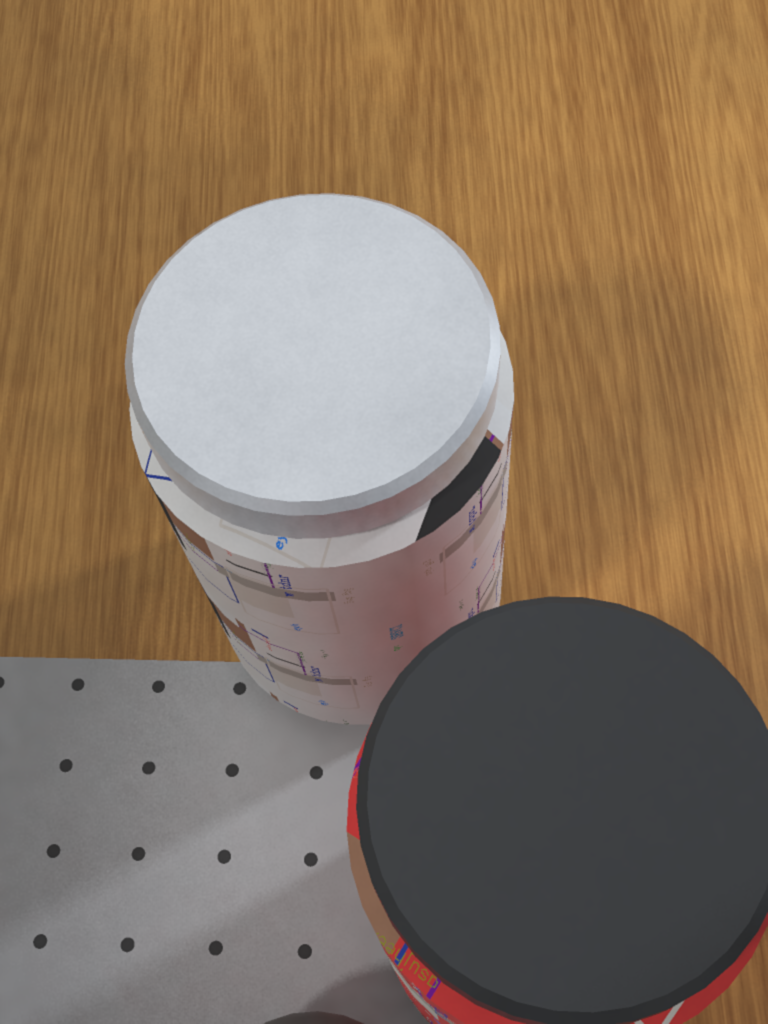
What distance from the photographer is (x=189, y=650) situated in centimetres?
38.4

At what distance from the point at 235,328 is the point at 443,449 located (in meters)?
0.050

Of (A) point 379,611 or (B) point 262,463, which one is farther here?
(A) point 379,611

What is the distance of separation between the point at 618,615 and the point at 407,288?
3.20 inches

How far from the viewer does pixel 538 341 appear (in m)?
0.422

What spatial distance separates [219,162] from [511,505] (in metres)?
0.170

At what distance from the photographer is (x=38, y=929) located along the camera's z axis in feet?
1.152

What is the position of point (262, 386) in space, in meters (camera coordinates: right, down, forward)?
(-0.024, -0.025, 0.254)

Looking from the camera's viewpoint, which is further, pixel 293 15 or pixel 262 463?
pixel 293 15

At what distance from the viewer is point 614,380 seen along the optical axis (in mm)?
414

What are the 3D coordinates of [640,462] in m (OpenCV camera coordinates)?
(0.080, -0.015, 0.401)

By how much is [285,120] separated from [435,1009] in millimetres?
332

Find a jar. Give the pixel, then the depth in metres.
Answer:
(563, 820), 0.212 metres

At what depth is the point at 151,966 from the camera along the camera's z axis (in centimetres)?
34.5

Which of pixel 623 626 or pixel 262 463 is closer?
pixel 623 626

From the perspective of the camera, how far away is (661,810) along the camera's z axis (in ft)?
0.695

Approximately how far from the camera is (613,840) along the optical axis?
0.210 m

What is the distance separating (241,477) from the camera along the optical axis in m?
0.245
